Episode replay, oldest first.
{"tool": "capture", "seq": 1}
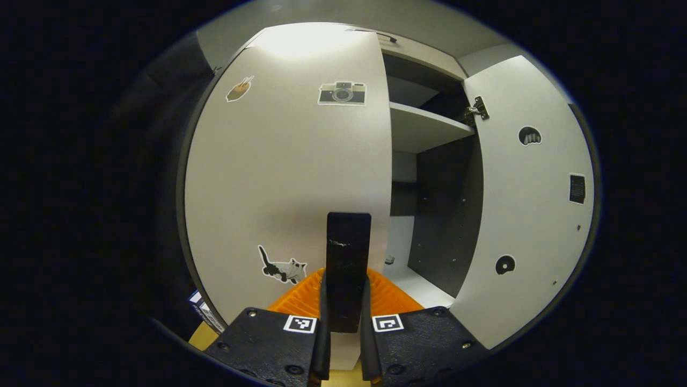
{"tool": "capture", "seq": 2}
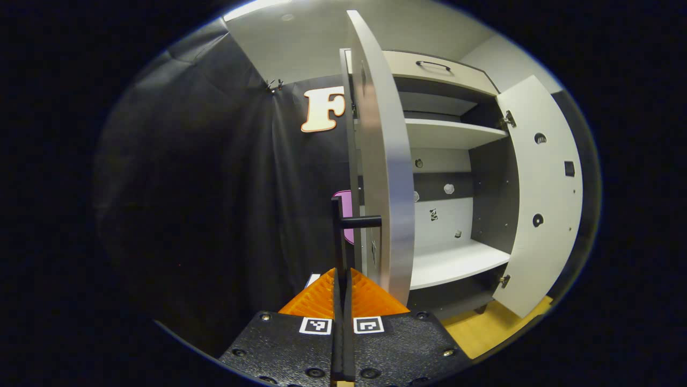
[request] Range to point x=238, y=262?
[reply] 477 mm
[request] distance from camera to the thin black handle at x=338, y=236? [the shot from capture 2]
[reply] 115 mm
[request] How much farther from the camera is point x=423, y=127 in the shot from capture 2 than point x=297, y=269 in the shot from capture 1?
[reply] 199 mm
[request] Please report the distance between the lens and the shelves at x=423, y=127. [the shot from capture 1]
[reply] 293 mm
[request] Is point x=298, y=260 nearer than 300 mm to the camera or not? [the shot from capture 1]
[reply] yes
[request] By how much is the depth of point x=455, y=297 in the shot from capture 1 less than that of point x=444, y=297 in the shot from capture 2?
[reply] 247 mm
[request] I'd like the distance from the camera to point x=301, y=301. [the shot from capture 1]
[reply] 83 mm
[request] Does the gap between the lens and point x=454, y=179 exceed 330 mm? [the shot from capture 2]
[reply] yes
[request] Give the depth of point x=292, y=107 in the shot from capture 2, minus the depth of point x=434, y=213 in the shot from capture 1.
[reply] 347 mm
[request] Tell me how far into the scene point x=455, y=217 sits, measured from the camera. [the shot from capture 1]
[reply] 335 mm
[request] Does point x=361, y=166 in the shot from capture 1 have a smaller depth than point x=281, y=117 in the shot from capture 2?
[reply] yes
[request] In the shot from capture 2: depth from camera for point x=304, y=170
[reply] 778 mm
